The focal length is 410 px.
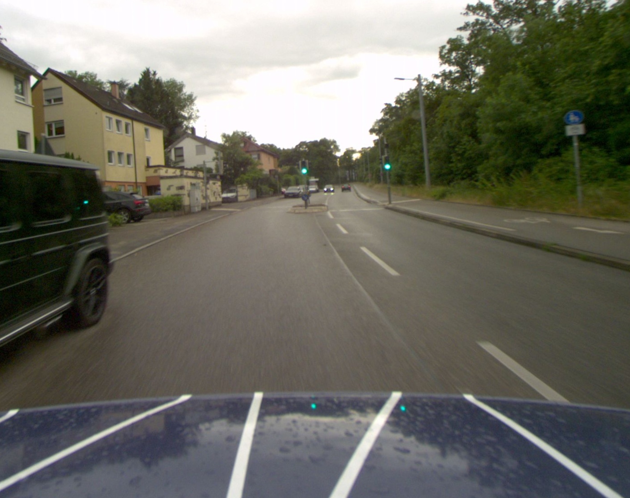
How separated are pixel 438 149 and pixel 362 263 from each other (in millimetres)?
25091

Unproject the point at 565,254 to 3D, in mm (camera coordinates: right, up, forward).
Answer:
(4618, -10, 8561)

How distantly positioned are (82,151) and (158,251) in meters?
23.3

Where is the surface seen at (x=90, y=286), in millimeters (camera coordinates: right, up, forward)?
(-2599, -431, 4475)

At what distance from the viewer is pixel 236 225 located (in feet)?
57.7

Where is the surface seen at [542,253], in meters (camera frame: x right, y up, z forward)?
(4.39, -0.01, 8.92)

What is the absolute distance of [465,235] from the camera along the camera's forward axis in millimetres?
12311

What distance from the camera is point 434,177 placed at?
32.2 metres

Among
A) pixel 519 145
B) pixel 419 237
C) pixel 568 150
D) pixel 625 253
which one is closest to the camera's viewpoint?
pixel 625 253

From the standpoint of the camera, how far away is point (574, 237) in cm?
1008

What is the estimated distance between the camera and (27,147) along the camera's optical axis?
60.7 feet

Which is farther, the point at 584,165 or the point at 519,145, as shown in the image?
the point at 519,145

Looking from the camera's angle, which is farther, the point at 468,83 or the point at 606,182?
the point at 468,83

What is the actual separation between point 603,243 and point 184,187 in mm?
21111

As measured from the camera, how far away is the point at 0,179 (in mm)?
3089

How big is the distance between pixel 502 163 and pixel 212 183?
20.2 m

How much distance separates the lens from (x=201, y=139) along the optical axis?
53.6 metres

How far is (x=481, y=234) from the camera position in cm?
1174

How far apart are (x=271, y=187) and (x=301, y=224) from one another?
144 feet

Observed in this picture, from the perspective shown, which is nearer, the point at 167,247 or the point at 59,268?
the point at 59,268

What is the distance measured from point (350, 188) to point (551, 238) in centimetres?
6740

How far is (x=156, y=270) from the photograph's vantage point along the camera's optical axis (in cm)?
836

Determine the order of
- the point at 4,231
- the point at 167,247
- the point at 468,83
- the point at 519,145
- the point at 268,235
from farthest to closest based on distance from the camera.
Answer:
1. the point at 468,83
2. the point at 519,145
3. the point at 268,235
4. the point at 167,247
5. the point at 4,231
